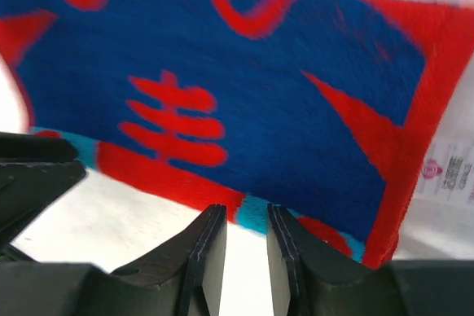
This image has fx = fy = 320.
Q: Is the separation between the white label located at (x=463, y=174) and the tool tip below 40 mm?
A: no
